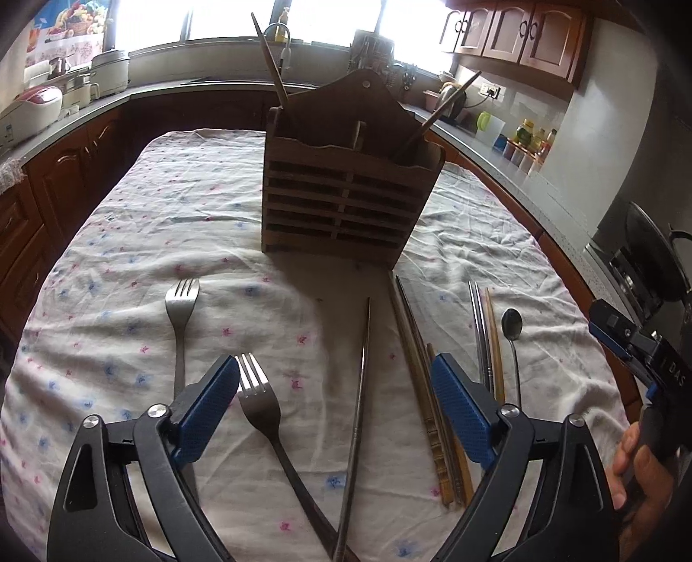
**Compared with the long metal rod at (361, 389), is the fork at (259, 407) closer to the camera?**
Yes.

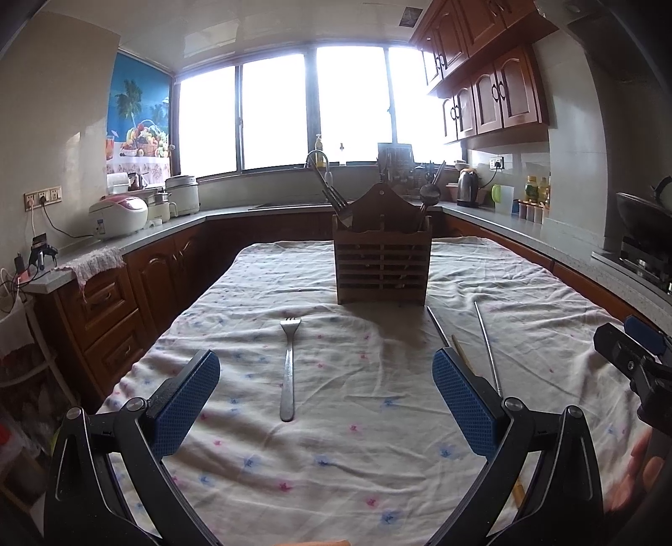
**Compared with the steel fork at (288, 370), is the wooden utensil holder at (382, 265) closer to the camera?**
No.

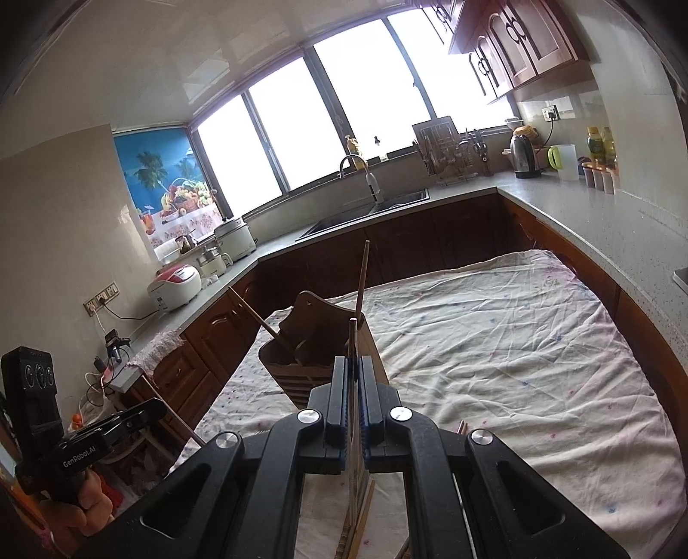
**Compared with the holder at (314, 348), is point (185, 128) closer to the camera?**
No.

